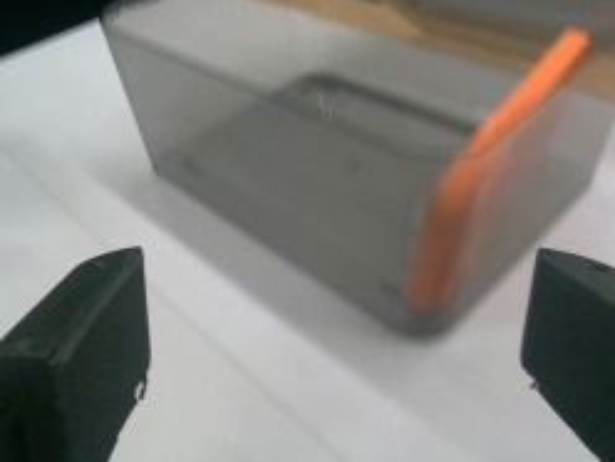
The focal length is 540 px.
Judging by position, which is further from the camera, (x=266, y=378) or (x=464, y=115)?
(x=464, y=115)

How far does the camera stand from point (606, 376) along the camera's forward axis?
0.080 m

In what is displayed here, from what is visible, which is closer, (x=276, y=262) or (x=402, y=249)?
(x=402, y=249)

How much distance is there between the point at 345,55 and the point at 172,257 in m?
0.245

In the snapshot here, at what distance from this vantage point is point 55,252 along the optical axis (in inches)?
11.80

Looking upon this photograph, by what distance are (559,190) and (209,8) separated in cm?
23.2

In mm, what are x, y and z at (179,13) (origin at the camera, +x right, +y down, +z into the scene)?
(-77, -131, 328)

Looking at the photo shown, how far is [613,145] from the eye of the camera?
32.9cm

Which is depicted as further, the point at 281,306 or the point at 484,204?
the point at 281,306

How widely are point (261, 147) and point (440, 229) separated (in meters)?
0.087

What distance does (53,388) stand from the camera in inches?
2.48

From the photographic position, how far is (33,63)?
1.617 feet

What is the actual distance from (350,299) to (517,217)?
0.269 ft

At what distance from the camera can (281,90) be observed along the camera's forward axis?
1.346 ft

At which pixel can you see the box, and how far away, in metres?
(345, 155), 0.196 metres

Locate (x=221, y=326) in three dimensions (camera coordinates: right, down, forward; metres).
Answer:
(-0.040, 0.045, 0.251)

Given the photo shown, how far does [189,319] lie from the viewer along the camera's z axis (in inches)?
10.09

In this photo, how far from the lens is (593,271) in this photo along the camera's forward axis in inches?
3.49
